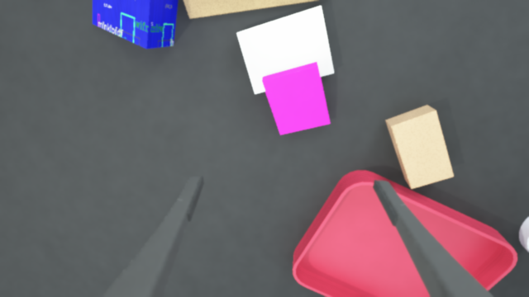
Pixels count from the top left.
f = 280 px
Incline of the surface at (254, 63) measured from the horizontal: 0 deg
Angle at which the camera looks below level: 66 deg
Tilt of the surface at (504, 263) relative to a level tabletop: 90 deg
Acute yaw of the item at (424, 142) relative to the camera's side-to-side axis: 65 deg
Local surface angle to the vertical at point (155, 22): 0 deg
